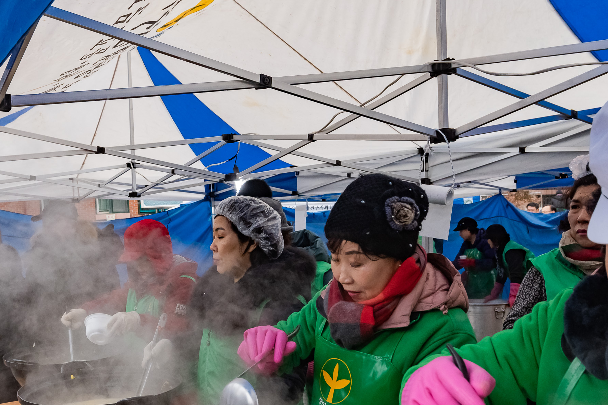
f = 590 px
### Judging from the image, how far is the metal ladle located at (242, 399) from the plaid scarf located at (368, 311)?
0.39m

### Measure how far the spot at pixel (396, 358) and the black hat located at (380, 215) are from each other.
0.33m

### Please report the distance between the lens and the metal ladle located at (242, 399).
1.14m

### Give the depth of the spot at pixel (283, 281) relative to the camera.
1.95m

